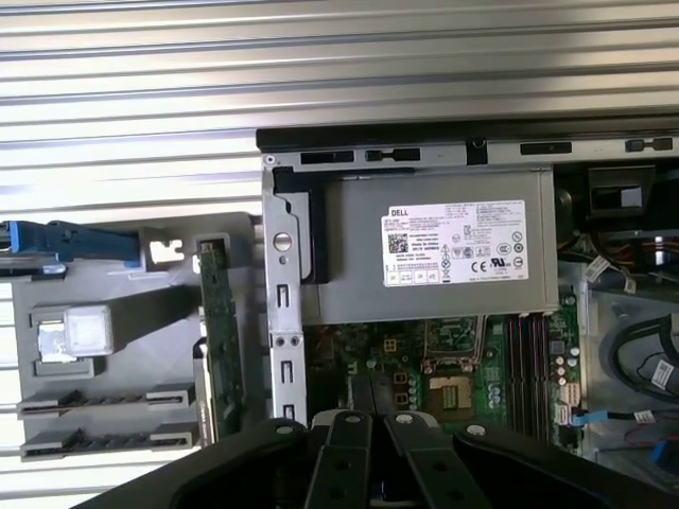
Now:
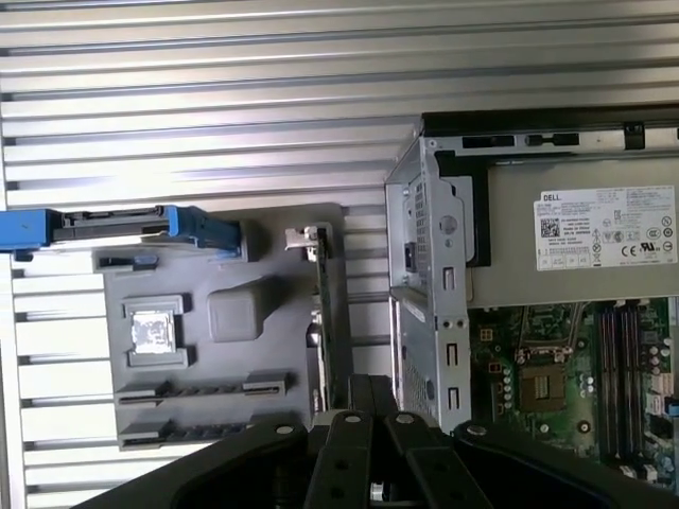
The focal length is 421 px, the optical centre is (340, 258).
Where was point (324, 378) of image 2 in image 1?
[210, 389]
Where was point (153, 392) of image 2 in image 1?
[56, 403]
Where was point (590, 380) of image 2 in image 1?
[497, 390]
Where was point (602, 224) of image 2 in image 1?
[451, 239]
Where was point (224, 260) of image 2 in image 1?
[128, 270]
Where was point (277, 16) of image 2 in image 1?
[186, 25]
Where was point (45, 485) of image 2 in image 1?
out of view
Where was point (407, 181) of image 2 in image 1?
hidden
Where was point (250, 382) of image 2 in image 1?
[155, 391]
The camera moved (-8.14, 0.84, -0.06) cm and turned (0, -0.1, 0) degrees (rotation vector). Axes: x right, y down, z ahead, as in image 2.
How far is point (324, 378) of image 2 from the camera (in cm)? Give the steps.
In image 1: (210, 389)
Lens distortion: small
Corrected for the turn = (210, 389) rotated by (0, 0.1, 0) degrees = (211, 389)
Shift in x = 211 - 324 = -113 px
Pixels from centre = 211 - 340 = -129 px
Depth = (focal length * move right - pixels from centre * move ahead) / shift = (421 * (-8.14) - (-129) * (-0.06)) / (-113) = (-3426.94 - 7.74) / (-113) = -3434.68 / (-113) = 30.4 cm
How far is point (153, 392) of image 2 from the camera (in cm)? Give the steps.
In image 1: (56, 403)
Lens distortion: small
Corrected for the turn = (56, 403) rotated by (0, 0.1, 0) degrees = (57, 403)
Shift in x = 57 - 153 = -96 px
Pixels from centre = 57 - 340 = -283 px
Depth = (focal length * move right - pixels from centre * move ahead) / shift = (421 * (-8.14) - (-283) * (-0.06)) / (-96) = (-3426.94 - 16.98) / (-96) = -3443.92 / (-96) = 35.9 cm
